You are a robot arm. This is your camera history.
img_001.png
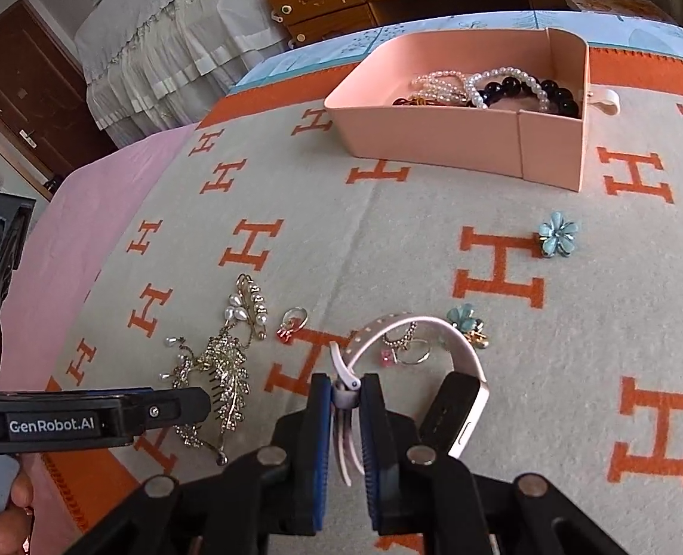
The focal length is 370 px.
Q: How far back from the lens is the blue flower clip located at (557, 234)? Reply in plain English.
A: From where the picture was taken, the blue flower clip located at (557, 234) is about 6.0 inches away.
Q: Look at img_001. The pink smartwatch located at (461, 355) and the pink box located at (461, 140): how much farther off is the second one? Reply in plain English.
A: The camera's distance to the pink box located at (461, 140) is greater than its distance to the pink smartwatch located at (461, 355) by 2.0 inches.
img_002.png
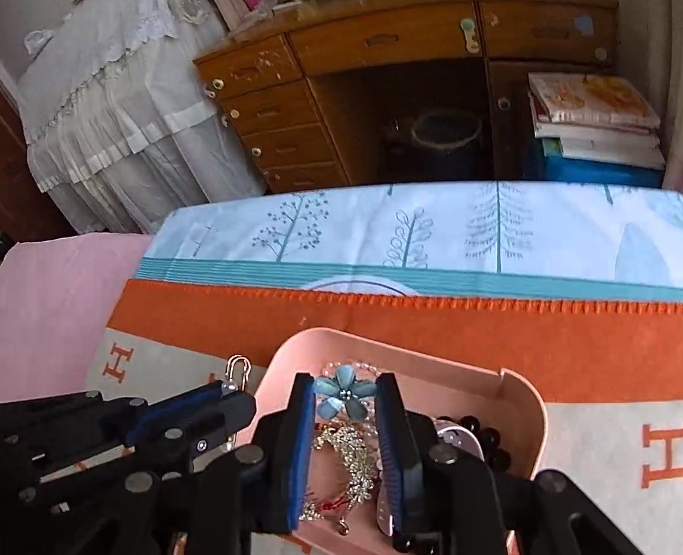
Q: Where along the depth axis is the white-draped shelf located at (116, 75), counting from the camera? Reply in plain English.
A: Seen from the camera, the white-draped shelf located at (116, 75) lies at a depth of 38.7 inches.
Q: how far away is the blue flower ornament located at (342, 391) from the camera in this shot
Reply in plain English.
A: Along the camera's viewing axis, the blue flower ornament located at (342, 391) is 4.7 inches out.
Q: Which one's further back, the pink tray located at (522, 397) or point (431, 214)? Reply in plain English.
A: From the camera's viewpoint, the farther of the pink tray located at (522, 397) and point (431, 214) is point (431, 214).
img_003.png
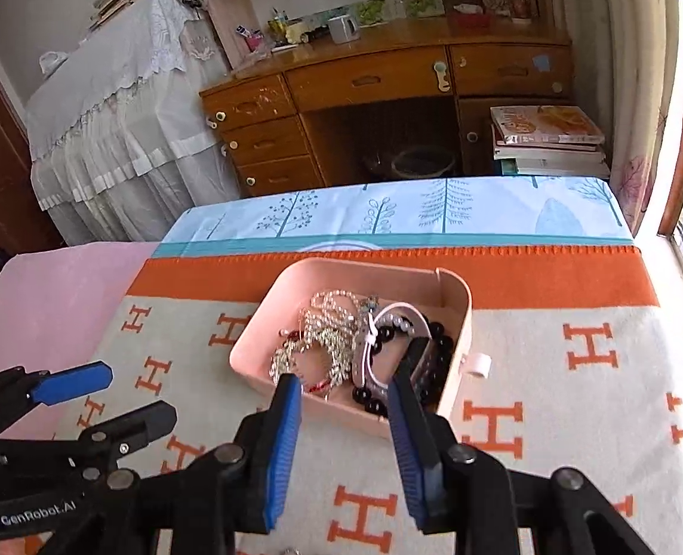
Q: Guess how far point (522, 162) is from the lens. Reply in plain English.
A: Point (522, 162) lies at roughly 27.7 inches from the camera.
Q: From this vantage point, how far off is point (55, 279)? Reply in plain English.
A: The z-distance from the camera to point (55, 279) is 35.9 inches.
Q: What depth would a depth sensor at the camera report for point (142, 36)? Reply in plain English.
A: The image puts point (142, 36) at a depth of 40.2 inches.
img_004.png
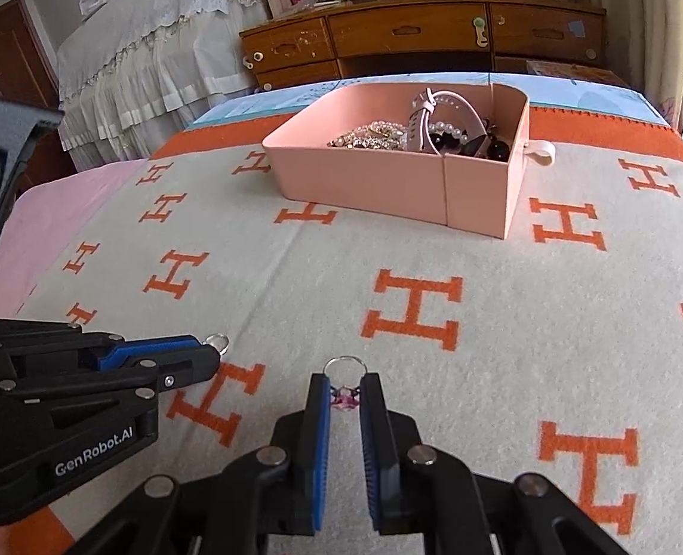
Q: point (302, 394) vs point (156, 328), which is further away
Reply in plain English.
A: Depth comparison of point (302, 394) and point (156, 328): the farther is point (156, 328).
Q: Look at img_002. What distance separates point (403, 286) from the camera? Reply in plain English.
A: Looking through the camera, point (403, 286) is about 11.6 inches away.
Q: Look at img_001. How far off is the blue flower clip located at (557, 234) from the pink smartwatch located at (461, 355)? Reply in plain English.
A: A straight line from the pink smartwatch located at (461, 355) to the blue flower clip located at (557, 234) would be 3.0 inches long.
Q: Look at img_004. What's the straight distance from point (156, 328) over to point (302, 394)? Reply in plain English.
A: The actual distance between point (156, 328) and point (302, 394) is close to 4.6 inches.
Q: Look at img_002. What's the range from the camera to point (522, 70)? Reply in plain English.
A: Point (522, 70) is at a depth of 27.2 inches.
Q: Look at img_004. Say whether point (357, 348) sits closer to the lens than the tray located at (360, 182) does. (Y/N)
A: Y
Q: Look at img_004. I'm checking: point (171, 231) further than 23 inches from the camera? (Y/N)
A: N
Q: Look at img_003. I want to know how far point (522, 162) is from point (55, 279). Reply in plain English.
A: Point (522, 162) and point (55, 279) are 53.3 inches apart.
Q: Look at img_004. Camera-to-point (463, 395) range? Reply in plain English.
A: From the lens, point (463, 395) is about 5.5 inches away.
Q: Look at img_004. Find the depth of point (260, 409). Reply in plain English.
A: Relative to the camera, point (260, 409) sits at a depth of 6.1 inches.
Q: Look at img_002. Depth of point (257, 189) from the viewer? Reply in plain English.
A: From where the picture was taken, point (257, 189) is about 57.2 inches away.
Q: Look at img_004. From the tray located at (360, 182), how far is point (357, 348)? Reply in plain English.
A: The Euclidean distance from the tray located at (360, 182) to point (357, 348) measures 4.2 inches.
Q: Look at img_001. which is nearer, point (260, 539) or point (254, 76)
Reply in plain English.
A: When point (260, 539) and point (254, 76) are compared by distance to the camera, the closer is point (260, 539).
